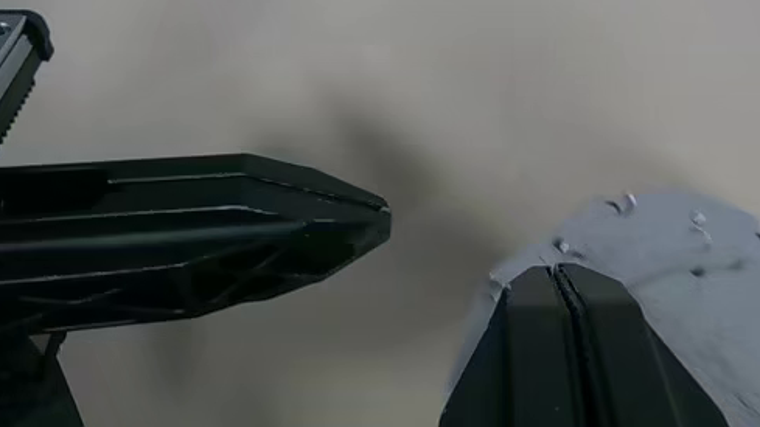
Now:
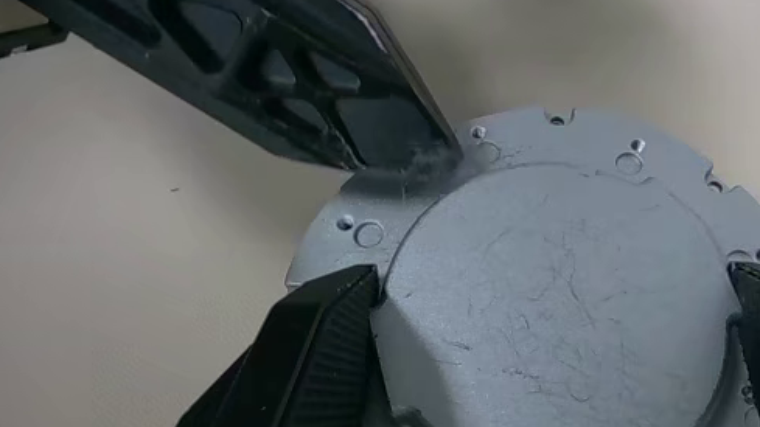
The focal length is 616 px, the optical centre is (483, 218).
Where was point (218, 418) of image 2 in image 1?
on the gripper
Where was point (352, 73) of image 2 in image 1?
moved
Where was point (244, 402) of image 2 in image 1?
on the gripper
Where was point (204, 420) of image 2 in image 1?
on the gripper
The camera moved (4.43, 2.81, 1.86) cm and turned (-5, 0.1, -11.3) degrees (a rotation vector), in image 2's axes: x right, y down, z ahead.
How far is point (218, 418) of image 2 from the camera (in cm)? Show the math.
Match in image 1: it moves with the camera, so can't triangulate
Estimated depth ≈ 6.2 cm
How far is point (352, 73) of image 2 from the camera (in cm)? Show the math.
Match in image 1: it moved, so can't triangulate
Estimated depth ≈ 9.3 cm
